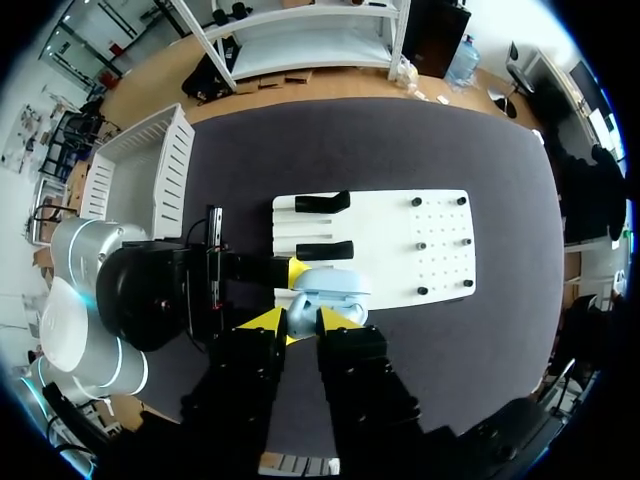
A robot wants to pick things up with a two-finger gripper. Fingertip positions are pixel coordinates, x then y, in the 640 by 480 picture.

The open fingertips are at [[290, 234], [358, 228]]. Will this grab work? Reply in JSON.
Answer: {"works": false, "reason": "misses"}

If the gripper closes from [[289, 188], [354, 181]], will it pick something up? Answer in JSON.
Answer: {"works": false, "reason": "misses"}

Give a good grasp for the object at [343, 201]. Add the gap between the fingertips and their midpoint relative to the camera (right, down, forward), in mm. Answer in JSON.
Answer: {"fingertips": [[322, 191], [323, 221]], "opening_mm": 41, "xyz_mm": [19, -35, 273]}

